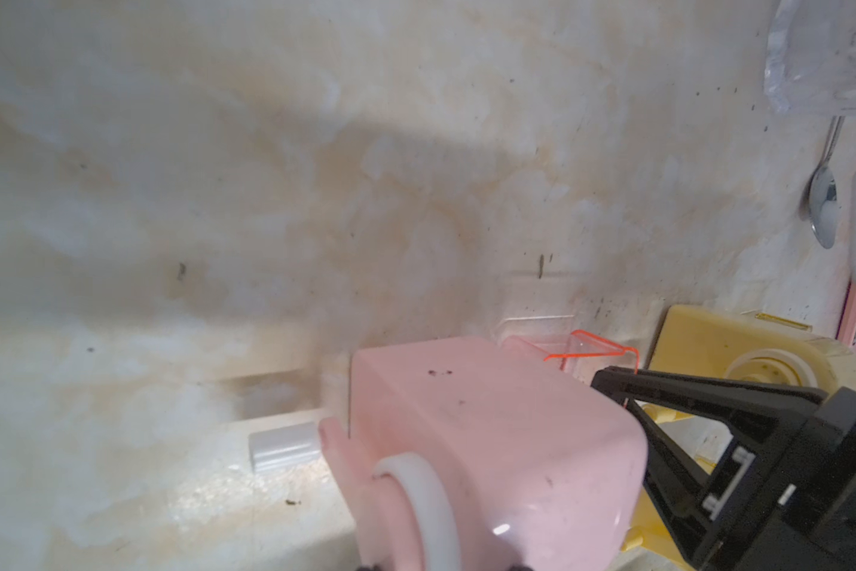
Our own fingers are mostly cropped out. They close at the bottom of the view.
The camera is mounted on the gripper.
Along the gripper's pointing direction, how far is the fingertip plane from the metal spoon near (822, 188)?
Close to 23.8 cm.
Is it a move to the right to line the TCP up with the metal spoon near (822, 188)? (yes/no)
yes
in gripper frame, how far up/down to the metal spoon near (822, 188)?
Move the gripper 5.1 cm up.
